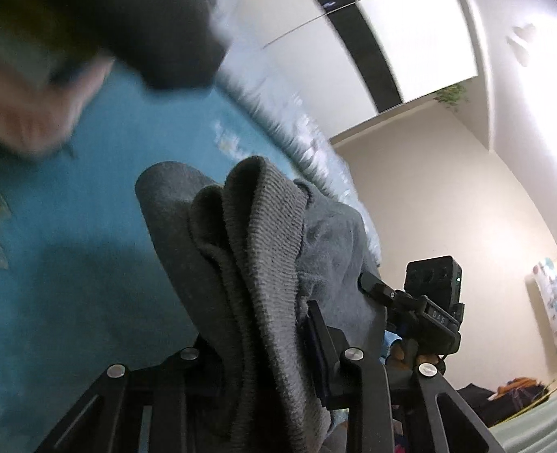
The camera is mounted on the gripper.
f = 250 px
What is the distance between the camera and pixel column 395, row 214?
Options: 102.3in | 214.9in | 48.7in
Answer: 102.3in
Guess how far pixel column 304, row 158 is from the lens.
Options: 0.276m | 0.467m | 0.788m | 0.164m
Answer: 0.788m
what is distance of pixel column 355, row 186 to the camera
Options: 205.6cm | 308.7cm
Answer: 308.7cm
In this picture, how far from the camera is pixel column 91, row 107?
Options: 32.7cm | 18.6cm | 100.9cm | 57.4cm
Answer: 18.6cm
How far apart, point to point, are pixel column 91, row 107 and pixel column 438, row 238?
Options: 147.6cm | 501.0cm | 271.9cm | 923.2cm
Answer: 271.9cm
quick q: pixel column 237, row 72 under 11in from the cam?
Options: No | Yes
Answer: No
